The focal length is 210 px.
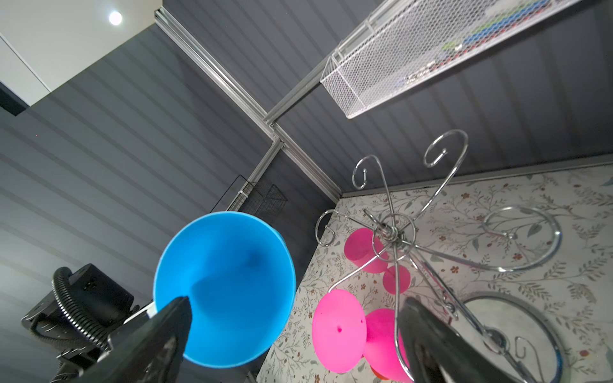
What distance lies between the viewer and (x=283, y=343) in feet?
2.346

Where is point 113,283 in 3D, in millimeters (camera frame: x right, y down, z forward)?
(-201, 101, 239)

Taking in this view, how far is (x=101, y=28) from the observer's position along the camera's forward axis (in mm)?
586

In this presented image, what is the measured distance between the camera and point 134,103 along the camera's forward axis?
667 millimetres

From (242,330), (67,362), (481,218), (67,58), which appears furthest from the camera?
(67,58)

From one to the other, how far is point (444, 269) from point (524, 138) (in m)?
0.323

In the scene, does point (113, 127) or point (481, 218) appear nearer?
point (481, 218)

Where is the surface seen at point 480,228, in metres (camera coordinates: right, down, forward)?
(0.423, 0.090, 0.490)

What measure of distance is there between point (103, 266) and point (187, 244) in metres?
0.644

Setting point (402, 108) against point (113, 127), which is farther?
point (113, 127)

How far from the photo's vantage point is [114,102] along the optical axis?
64.0 cm

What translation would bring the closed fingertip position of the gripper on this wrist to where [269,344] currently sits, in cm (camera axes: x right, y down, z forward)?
(-1.5, 4.1, 3.9)

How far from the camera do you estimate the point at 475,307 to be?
0.401 metres

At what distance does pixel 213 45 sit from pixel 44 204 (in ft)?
2.096

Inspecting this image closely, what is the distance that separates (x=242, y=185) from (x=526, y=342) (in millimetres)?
773

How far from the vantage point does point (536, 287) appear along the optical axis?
370 millimetres

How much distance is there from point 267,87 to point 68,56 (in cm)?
53.0

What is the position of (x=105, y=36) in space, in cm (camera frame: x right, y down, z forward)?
(-53.8, -40.2, 61.0)

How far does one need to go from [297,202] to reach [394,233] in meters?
0.702

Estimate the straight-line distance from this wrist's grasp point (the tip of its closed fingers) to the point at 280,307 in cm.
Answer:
6.1

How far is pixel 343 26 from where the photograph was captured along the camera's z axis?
482mm

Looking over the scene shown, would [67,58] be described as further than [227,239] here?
Yes

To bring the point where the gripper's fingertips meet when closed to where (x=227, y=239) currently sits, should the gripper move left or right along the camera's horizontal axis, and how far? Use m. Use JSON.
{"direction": "left", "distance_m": 0.052}

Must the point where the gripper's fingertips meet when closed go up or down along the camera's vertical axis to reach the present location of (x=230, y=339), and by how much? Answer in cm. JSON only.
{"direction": "down", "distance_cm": 4.3}

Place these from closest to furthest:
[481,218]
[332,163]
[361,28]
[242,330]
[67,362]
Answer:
1. [242,330]
2. [67,362]
3. [361,28]
4. [481,218]
5. [332,163]

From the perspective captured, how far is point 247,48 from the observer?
67.2 cm

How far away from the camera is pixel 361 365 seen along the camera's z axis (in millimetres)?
499
